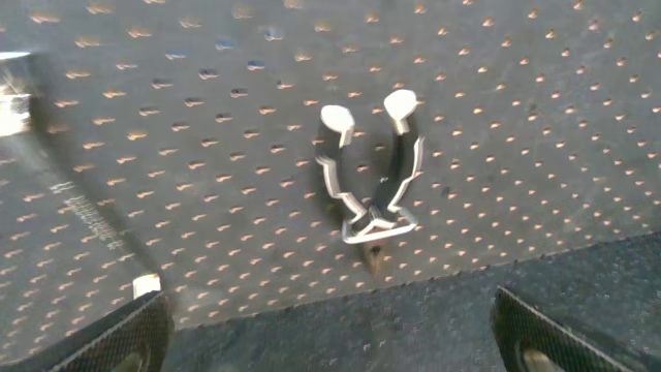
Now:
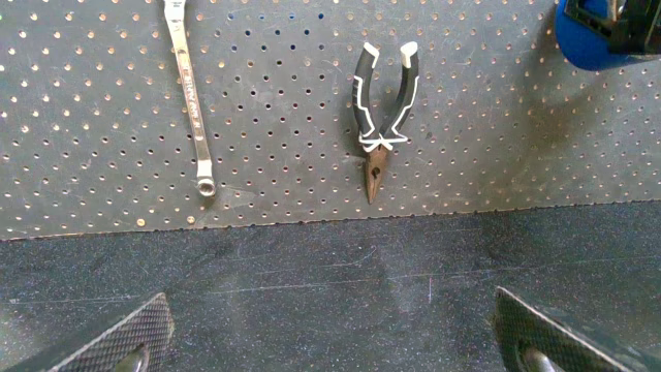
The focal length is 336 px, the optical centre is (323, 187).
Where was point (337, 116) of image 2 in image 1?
[309, 190]
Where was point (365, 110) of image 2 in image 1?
[342, 196]
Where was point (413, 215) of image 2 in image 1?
[433, 278]
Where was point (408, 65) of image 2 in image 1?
[401, 130]
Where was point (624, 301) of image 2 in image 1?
out of view
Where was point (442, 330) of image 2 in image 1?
out of view
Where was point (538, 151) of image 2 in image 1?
[606, 181]
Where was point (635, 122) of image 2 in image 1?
out of view
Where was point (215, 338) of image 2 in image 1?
out of view
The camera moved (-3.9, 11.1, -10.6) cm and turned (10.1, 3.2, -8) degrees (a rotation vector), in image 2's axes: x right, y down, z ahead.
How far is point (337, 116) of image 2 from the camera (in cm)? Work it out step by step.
In image 1: (309, 190)
Lens distortion: small
Corrected for the turn = (309, 190) rotated by (-10.1, -3.2, 8) degrees = (285, 247)
Parallax in y = 247 - 116 = 131 px
Pixels from centre = 247 - 187 = 60 px
Depth = (focal length × move down - pixels from centre × move ahead) / parallax = (336 × 11.1 - 60 × (-10.6)) / 131 = (3729.6 - (-636)) / 131 = 4365.6 / 131 = 33.3 cm
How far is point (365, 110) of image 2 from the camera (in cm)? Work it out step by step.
In image 1: (342, 196)
Lens distortion: small
Corrected for the turn = (342, 196) rotated by (-10.1, -3.2, 8) degrees = (318, 257)
Parallax in y = 257 - 110 = 147 px
Pixels from centre = 257 - 187 = 70 px
Depth = (focal length × move down - pixels from centre × move ahead) / parallax = (336 × 11.1 - 70 × (-10.6)) / 147 = (3729.6 - (-742)) / 147 = 4471.6 / 147 = 30.4 cm
